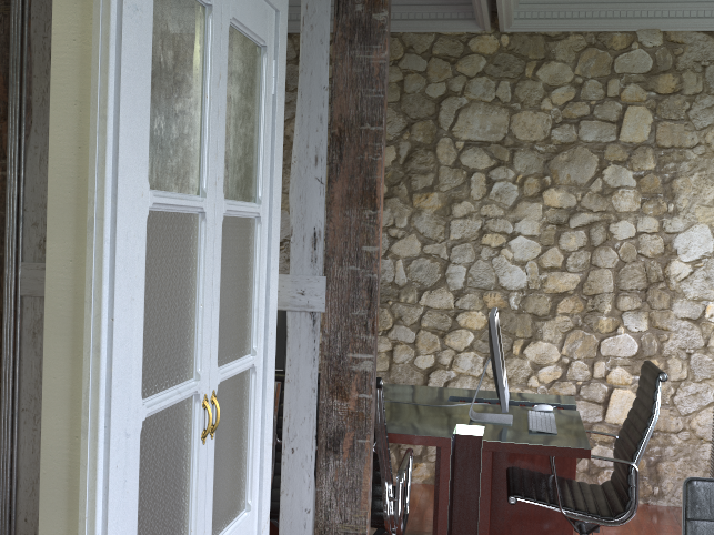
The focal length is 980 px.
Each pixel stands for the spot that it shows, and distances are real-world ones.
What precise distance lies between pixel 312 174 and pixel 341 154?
12cm

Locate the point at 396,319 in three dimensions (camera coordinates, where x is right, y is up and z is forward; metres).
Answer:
(0.25, -0.32, 6.12)

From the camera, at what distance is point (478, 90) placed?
19.7ft

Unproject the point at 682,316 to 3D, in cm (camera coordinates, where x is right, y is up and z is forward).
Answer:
(190, -29, 584)

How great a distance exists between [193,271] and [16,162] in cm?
143

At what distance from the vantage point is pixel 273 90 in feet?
9.41

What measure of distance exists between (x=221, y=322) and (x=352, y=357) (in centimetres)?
81

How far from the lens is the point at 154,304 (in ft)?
6.71

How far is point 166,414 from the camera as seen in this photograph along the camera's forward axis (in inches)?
84.3

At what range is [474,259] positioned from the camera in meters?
6.03

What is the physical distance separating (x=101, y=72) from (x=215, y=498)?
48.9 inches

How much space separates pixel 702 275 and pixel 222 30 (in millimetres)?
4209

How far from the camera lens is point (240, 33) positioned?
257 cm

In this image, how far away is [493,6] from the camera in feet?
19.6

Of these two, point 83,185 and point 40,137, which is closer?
point 83,185

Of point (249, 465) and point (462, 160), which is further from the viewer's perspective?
point (462, 160)

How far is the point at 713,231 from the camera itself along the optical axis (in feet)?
19.0

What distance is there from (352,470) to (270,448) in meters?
0.38

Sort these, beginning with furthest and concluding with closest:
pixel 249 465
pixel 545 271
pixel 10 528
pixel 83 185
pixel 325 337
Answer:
pixel 545 271 > pixel 10 528 > pixel 325 337 > pixel 249 465 > pixel 83 185

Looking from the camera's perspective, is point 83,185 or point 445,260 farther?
point 445,260

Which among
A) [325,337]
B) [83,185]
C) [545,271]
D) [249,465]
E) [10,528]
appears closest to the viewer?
[83,185]

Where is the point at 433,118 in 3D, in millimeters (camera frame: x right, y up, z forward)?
(467, 915, 6050)

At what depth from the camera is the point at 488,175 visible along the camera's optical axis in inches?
236
